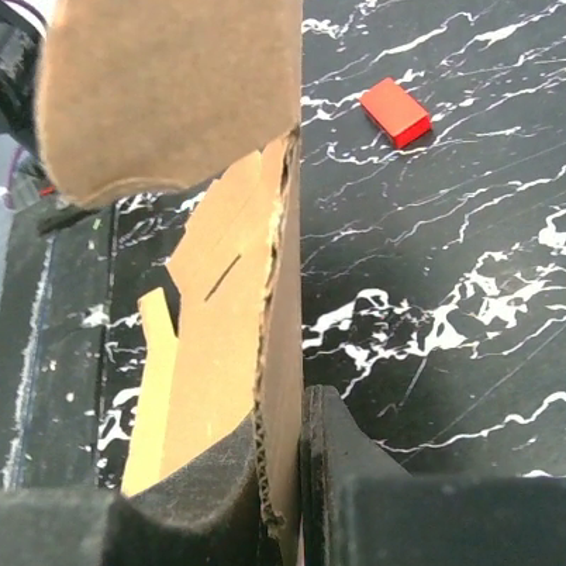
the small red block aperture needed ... 1.2 inches
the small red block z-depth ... 15.3 inches
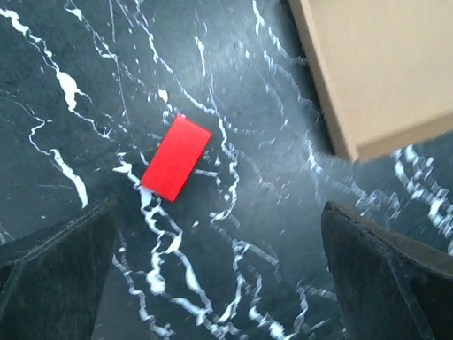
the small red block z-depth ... 9.9 inches
